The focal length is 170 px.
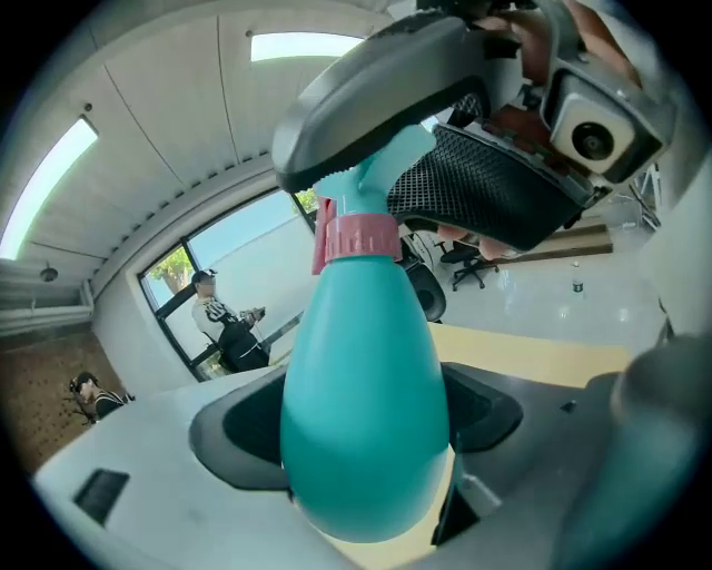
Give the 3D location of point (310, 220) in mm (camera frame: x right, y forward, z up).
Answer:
(-756, 2482, 981)

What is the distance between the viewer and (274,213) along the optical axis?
7.535 feet

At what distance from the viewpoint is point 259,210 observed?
2206 mm

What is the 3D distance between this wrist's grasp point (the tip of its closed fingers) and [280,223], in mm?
2714

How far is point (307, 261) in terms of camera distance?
250.7 cm

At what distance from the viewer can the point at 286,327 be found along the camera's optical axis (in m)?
2.369

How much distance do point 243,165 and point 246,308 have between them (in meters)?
1.978

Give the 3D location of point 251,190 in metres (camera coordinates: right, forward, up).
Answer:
(-1.508, 1.951, 1.305)

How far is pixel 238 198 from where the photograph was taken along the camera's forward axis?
1911mm

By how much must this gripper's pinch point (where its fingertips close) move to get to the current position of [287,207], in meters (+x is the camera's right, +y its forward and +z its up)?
(-1.126, 2.263, 1.240)

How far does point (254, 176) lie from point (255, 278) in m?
1.436

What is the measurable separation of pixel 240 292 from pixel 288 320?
2.649ft

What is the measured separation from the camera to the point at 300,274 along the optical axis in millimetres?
2468

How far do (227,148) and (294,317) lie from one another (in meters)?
2.394

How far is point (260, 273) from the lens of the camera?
2.233m

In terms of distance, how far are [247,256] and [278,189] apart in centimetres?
114.3

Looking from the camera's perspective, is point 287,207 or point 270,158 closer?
point 270,158

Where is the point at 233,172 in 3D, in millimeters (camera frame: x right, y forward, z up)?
(-1635, 1632, 1448)

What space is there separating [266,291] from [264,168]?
5.627 feet

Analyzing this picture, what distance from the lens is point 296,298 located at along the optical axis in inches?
96.08

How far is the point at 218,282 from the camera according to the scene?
1.963 m
